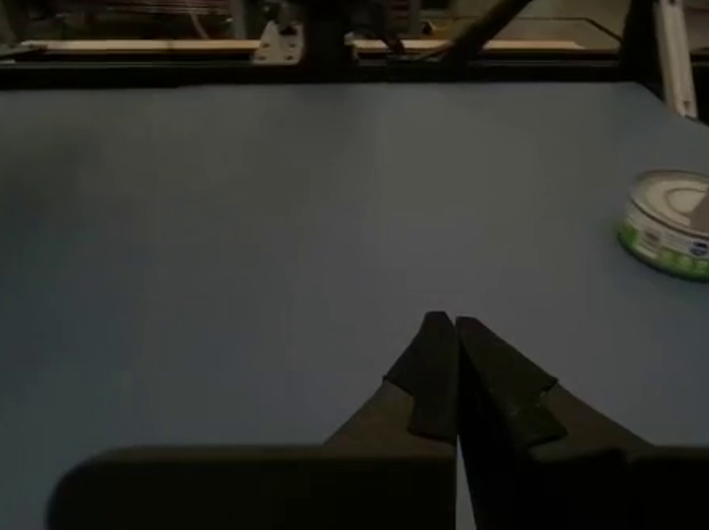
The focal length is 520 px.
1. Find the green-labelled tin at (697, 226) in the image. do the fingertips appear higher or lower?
lower
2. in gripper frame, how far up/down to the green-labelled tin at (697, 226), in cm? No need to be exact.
down by 3
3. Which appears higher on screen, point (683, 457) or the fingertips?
the fingertips
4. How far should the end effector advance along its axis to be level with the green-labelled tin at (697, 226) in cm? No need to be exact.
19
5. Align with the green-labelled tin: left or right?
right
